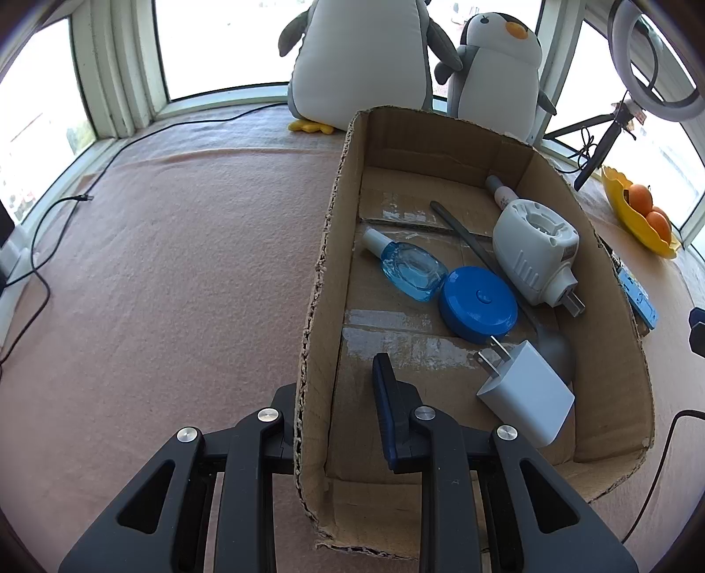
Find the distance between the spot at [377, 242] and the camera. (in inches)

6.4 inches

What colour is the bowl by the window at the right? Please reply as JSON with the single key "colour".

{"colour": "yellow"}

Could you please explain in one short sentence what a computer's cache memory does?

It keeps frequently used data close to the processor so it can be accessed faster.

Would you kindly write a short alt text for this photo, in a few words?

Robot gripper at an open cardboard box, with plush penguins behind

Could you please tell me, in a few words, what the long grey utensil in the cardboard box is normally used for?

Eating or stirring food

